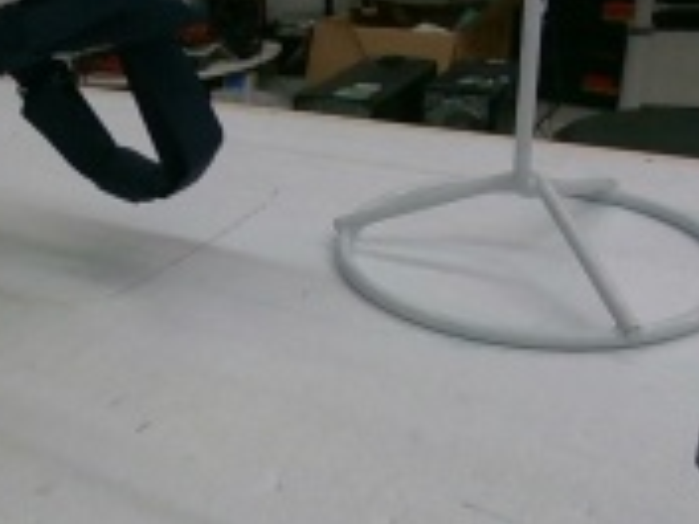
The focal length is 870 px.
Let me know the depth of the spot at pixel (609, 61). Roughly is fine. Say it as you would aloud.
Two thousand five hundred thirty-seven millimetres.
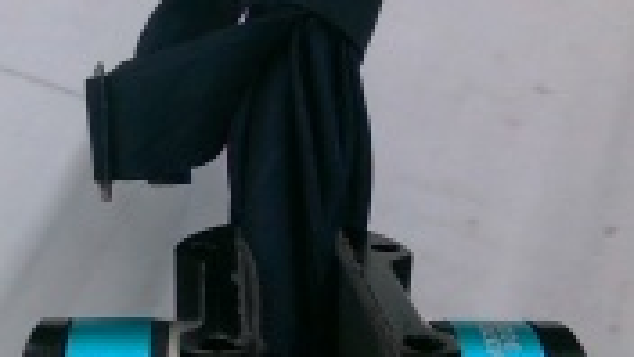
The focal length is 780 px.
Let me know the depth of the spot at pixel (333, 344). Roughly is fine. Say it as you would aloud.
Ninety-one millimetres.
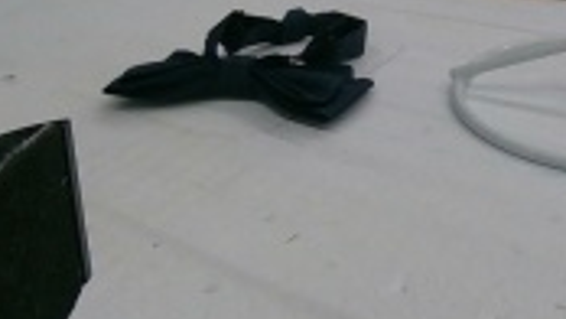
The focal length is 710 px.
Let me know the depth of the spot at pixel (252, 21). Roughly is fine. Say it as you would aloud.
Three hundred seventy-six millimetres.
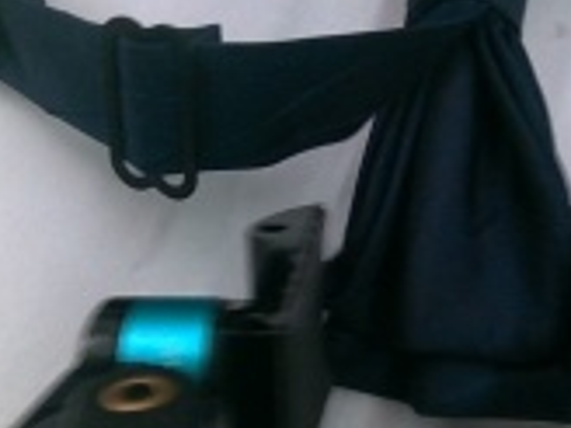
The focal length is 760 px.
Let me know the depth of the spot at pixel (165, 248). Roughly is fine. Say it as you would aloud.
One hundred seventeen millimetres.
